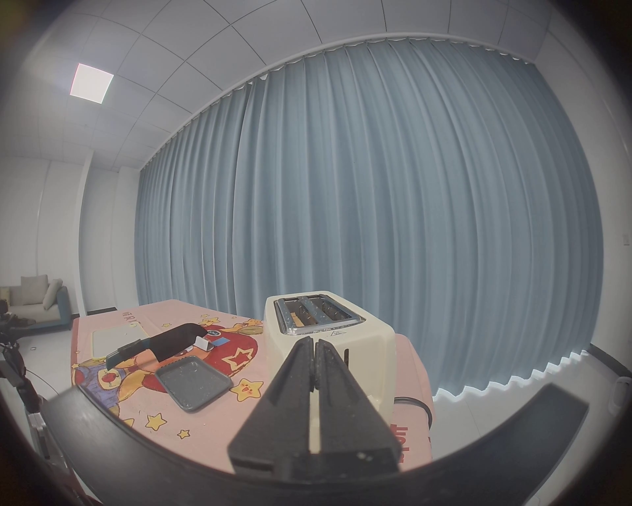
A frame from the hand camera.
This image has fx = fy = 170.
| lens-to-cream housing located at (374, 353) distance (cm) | 13.9 |
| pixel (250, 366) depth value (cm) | 31.6 |
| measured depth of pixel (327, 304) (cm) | 27.7 |
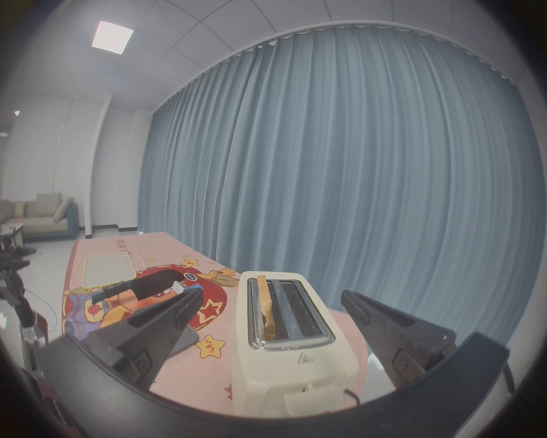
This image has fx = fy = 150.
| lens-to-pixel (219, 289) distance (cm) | 43.7 |
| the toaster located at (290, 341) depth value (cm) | 13.3 |
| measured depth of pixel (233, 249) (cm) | 123.5 |
